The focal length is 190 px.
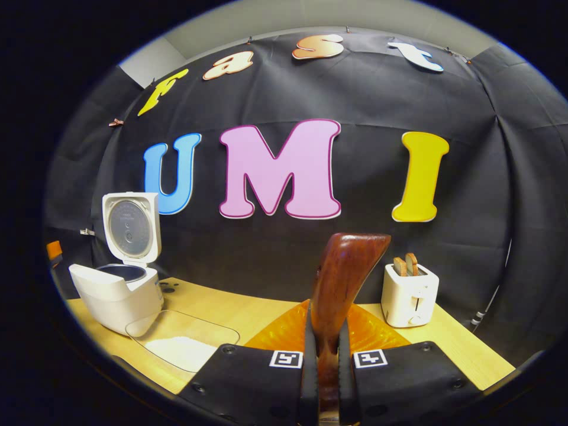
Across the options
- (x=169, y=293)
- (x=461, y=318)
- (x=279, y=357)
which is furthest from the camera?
(x=169, y=293)

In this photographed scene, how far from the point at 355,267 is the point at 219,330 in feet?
1.682

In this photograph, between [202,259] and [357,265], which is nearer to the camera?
[357,265]

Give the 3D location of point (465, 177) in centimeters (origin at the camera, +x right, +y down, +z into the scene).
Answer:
(50.8, -12.7, 34.3)

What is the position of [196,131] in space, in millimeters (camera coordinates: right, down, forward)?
(-322, -316, 554)

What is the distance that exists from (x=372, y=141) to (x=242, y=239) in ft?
1.625

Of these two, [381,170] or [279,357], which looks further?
[381,170]

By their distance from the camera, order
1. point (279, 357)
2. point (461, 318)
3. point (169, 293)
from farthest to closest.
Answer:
point (169, 293) > point (461, 318) > point (279, 357)

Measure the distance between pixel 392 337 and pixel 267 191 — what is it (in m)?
0.484

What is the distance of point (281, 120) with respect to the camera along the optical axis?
487 millimetres

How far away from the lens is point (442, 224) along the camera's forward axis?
40.5cm

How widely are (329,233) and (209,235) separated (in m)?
0.387

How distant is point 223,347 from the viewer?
0.065m

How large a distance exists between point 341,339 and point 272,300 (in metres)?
0.605

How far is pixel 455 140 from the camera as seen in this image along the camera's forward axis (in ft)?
1.097

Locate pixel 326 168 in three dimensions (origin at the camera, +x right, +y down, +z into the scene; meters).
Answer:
(0.107, -0.131, 0.469)

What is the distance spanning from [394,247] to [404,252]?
1.74 inches

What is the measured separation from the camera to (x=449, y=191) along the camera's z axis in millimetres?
378

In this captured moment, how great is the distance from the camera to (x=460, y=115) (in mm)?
306

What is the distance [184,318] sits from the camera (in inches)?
17.07

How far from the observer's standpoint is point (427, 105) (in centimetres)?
34.8

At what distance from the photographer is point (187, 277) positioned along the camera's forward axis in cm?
68.0
